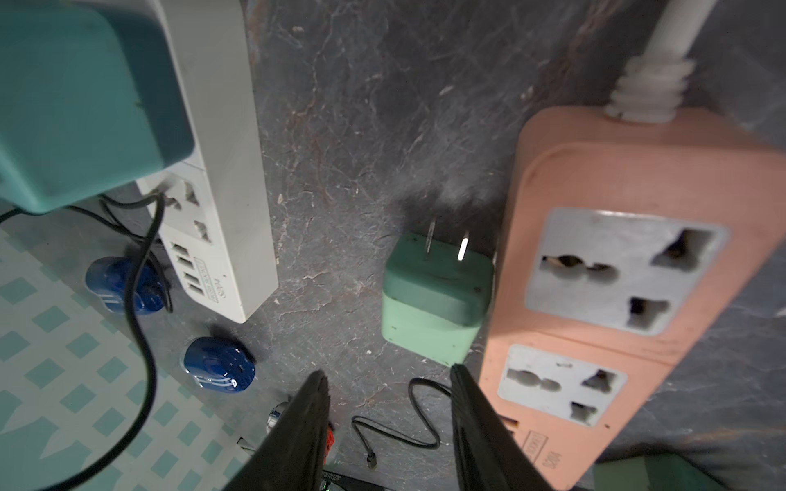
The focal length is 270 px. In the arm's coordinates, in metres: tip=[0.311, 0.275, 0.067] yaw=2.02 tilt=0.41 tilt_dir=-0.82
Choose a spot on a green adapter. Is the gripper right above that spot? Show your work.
Green adapter: pixel (435, 289)
Spot straight below the gripper: (414, 329)
Offset right in the picture ≈ 0.006 m
Offset up in the picture ≈ 0.025 m
Picture right, in the arm's axes = (cos(yaw), sin(yaw)) = (cos(2.02), sin(2.02)) = (-0.434, 0.901)
Picture up, in the arm's axes = (-sin(yaw), cos(yaw)) = (-0.901, -0.434)
Move = offset right * picture right + offset up * picture up = 0.006 * (-0.434, 0.901) + 0.025 * (-0.901, -0.434) = (-0.025, -0.005) m
Target = tip + move = (0.311, 0.275) + (-0.025, -0.005) = (0.286, 0.270) m
Length of the move = sqrt((-0.025)^2 + (-0.005)^2) = 0.025 m
Lined up (within 0.02 m)? 0.025 >= 0.02, so no
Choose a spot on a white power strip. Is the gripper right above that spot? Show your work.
White power strip: pixel (217, 237)
Spot straight below the gripper: (414, 329)
Offset right in the picture ≈ -0.096 m
Offset up in the picture ≈ 0.023 m
Picture right, in the arm's axes = (cos(yaw), sin(yaw)) = (cos(2.02), sin(2.02)) = (-0.434, 0.901)
Picture up, in the arm's axes = (-sin(yaw), cos(yaw)) = (-0.901, -0.434)
Move = offset right * picture right + offset up * picture up = -0.096 * (-0.434, 0.901) + 0.023 * (-0.901, -0.434) = (0.021, -0.096) m
Target = tip + move = (0.311, 0.275) + (0.021, -0.096) = (0.332, 0.179) m
Length of the move = sqrt(0.021^2 + (-0.096)^2) = 0.098 m
Lined up (within 0.02 m)? 0.098 >= 0.02, so no
